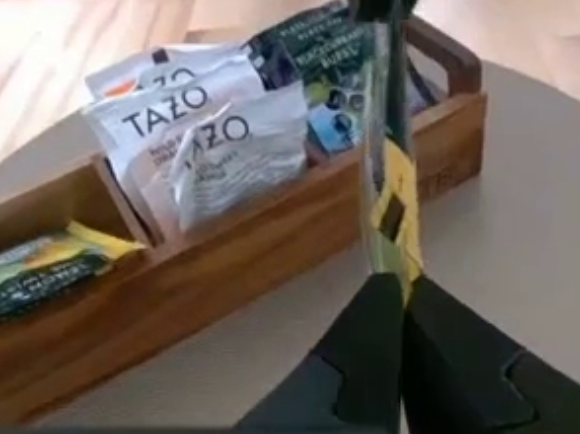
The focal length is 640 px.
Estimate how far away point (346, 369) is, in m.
0.070
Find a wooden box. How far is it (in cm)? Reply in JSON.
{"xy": [32, 360], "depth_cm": 22.4}
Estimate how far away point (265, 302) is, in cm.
27.5
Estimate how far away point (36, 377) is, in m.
0.230
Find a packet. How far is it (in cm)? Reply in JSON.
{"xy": [243, 148], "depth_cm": 24.2}
